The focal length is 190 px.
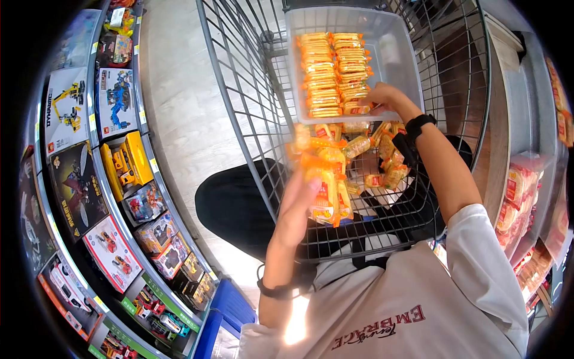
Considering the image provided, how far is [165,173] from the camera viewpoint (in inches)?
40.52

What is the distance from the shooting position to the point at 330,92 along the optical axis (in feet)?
1.423

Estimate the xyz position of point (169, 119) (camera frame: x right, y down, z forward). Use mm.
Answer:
(-835, -438, 892)

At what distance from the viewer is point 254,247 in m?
0.354

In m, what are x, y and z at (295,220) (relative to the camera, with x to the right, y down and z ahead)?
(-0.006, 0.038, 0.215)

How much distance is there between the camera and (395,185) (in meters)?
0.480

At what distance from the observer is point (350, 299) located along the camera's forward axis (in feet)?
0.968

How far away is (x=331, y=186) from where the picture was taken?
0.721ft

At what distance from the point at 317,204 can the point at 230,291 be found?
1483 millimetres

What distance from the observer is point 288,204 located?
0.232 m

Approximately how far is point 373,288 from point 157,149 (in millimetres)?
1409

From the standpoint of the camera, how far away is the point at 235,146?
38.93 inches

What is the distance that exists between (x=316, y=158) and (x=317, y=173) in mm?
24

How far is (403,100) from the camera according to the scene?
28.7 cm

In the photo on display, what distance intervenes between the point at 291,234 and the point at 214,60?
0.224 m

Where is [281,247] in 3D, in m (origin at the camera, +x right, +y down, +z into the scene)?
(-0.026, 0.083, 0.244)
